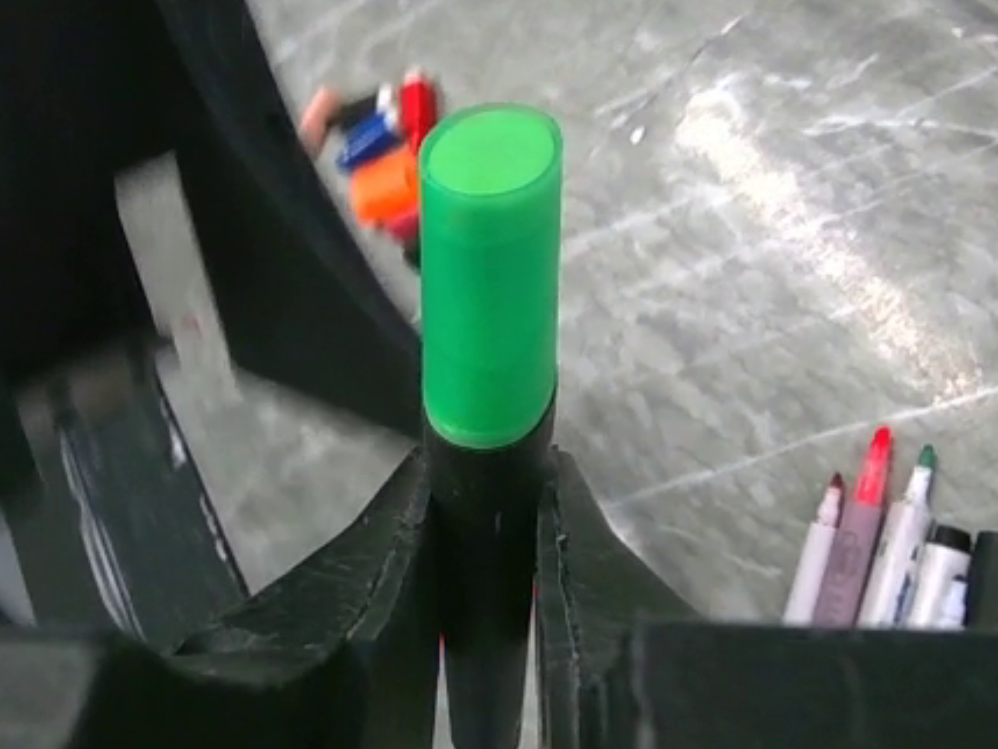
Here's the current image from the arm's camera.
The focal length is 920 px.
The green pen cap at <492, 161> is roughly 1.5 cm across.
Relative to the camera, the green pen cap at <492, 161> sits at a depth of 9.6 cm.
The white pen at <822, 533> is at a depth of 29.1 cm.
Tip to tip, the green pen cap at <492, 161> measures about 3.9 cm.
